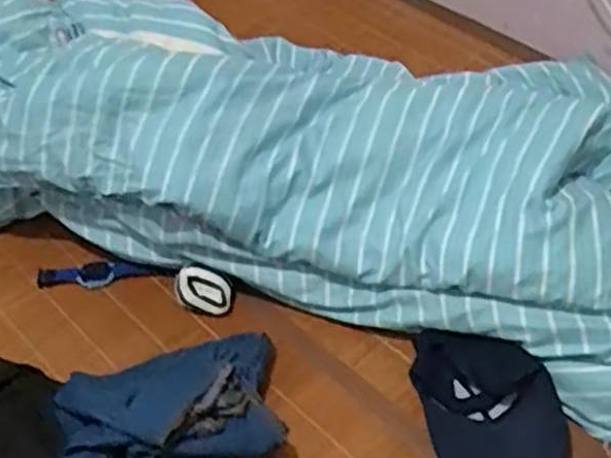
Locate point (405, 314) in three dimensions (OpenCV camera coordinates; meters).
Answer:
(0.134, 0.115, 1.037)

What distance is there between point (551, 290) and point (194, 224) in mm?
464

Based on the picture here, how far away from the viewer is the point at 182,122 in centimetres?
104.5

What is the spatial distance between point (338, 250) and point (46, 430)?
0.443m

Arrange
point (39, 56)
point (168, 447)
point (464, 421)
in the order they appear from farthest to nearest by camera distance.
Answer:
point (39, 56)
point (464, 421)
point (168, 447)

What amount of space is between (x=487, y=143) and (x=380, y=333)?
0.300 m

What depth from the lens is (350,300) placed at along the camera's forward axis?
1.065 metres

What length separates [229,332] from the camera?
3.656 ft

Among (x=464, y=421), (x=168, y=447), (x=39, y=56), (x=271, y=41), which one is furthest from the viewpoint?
(x=271, y=41)

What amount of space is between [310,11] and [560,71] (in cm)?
57.6

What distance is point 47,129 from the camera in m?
1.057

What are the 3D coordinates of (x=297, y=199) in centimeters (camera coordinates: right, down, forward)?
(-1.0, -4.0, 105.6)

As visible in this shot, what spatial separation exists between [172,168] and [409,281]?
1.123ft

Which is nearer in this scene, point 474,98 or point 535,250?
point 535,250

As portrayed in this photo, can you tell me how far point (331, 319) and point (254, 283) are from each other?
121 millimetres

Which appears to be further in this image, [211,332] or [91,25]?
[91,25]

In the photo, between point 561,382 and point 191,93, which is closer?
point 561,382

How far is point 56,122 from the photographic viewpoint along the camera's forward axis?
3.466 feet

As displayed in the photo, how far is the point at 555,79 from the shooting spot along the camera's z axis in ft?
4.167

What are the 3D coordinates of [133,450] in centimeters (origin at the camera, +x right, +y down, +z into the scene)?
(-19.2, 24.8, 86.3)

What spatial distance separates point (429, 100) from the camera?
1108 mm

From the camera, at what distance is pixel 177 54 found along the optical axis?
106.2 centimetres

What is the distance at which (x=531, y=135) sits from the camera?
105.2 centimetres
